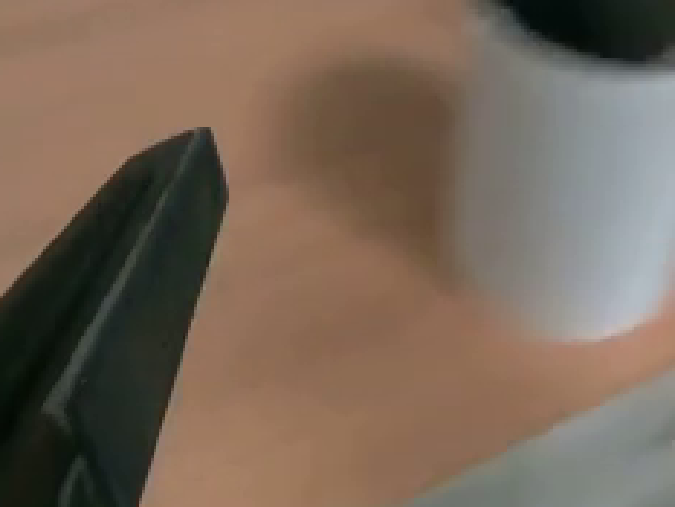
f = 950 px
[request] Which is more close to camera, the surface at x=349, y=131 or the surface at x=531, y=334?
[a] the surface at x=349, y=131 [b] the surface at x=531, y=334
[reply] b
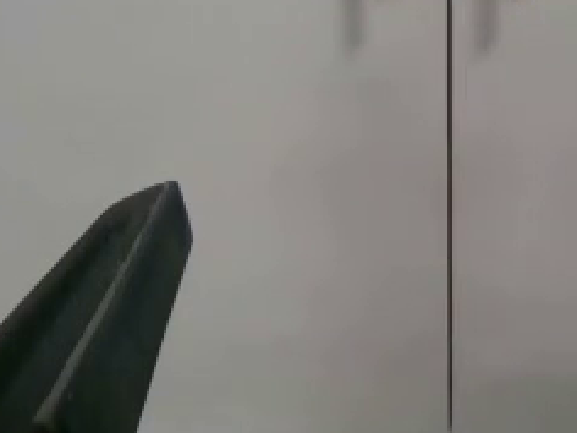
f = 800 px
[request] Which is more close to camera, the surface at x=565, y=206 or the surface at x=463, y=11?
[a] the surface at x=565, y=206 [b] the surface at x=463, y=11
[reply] b
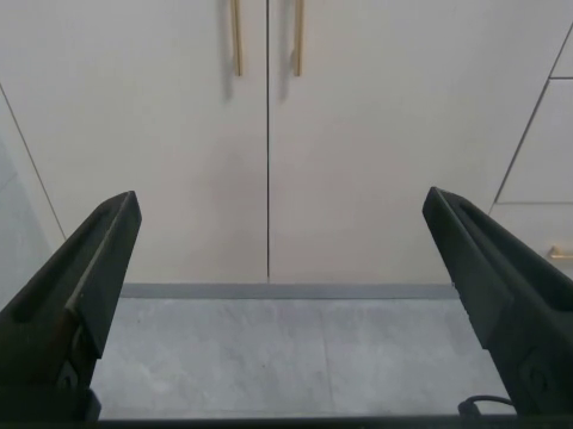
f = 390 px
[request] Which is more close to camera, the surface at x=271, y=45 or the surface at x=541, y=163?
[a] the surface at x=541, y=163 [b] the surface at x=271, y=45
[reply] b
